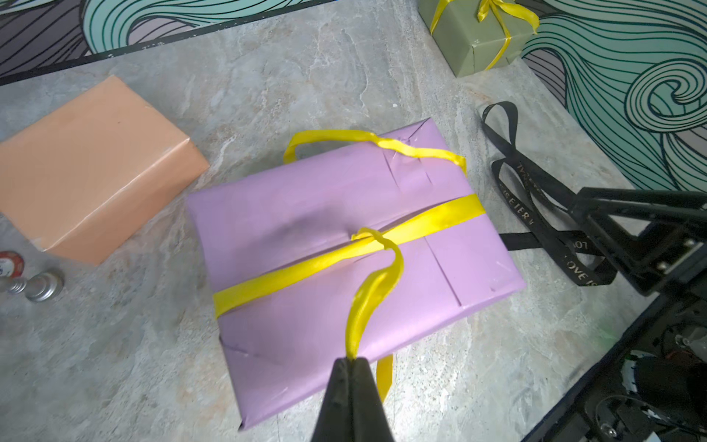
Q: How far does pixel column 126, row 199 lie from the point of view of this shot, in inches? Round it.
A: Around 10 inches
Q: What's the camera's distance to the shiny yellow flat ribbon at column 433, row 218, in inches? Round it.
A: Around 8 inches
Q: Pixel column 279, row 262 nearer to the lens than pixel column 198, row 320? True or false?
A: True
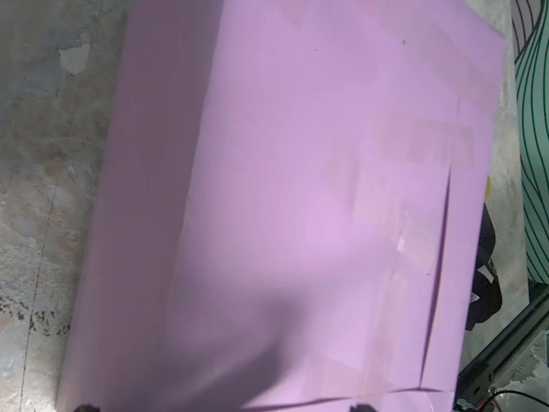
Q: How far does the purple gift box at column 295, row 179 lie from the point of view of this shot, in inches? Round it.
A: Around 4 inches
Q: What's the camera's distance to pixel column 379, row 160, in inches? Round it.
A: Around 5 inches
Q: Pixel column 34, row 57 nearer to the lens than pixel column 232, row 152? True or false?
A: False
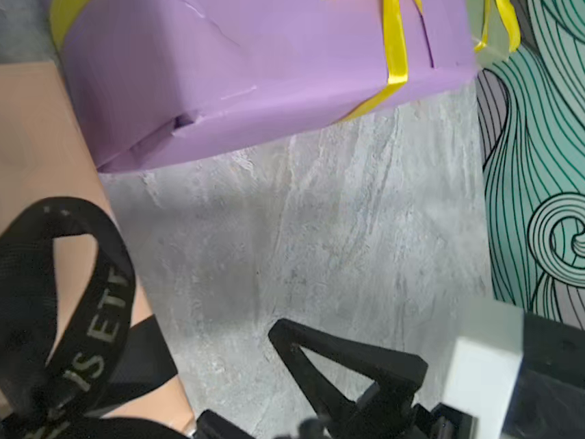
Q: How far does pixel column 103, row 174 lie from the point of view of this shot, in inches? Round it.
A: Around 11 inches
Q: What's the camera's distance to the knot at column 9, row 437, in inches? Round it.
A: Around 6 inches
Q: Pixel column 311, row 51 nearer to the lens than pixel column 538, row 86? True or false?
A: True
